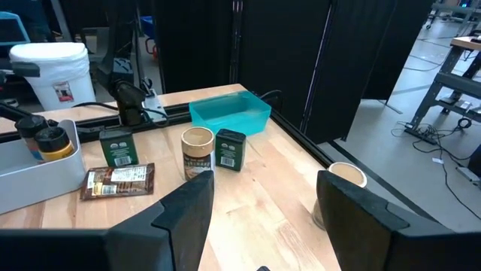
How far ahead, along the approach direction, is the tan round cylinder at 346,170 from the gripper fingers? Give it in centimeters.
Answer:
24.6cm
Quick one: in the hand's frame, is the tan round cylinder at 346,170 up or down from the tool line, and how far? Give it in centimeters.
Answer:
13.0cm down
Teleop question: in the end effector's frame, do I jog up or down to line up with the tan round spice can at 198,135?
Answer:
down
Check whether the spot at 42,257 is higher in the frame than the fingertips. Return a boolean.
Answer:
false
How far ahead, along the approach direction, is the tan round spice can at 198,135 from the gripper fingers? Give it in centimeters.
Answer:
31.8cm
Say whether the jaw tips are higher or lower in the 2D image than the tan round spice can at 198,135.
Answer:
lower
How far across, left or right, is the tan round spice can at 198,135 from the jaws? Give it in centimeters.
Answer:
9.1cm left
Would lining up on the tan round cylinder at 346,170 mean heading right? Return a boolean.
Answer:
true
